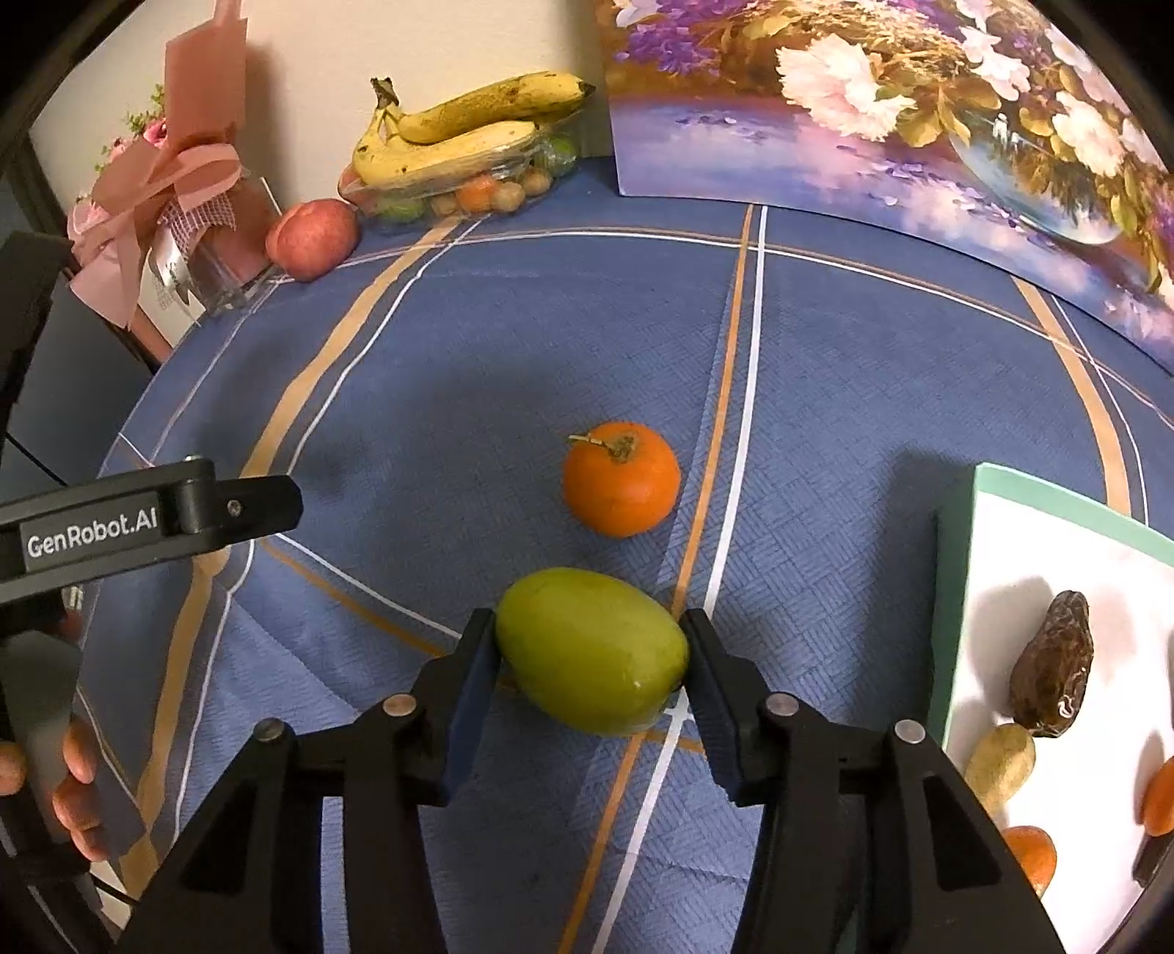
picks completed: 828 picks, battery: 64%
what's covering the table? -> a blue tablecloth with orange and white stripes
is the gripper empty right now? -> no, it's holding something
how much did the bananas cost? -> can't tell from the photo
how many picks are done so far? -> 828 picks have been completed.
I'm wondering whether the small orange at (621, 478) is less wide than 0.015 meters. Write 1 for yes and 0 for no. -> 0
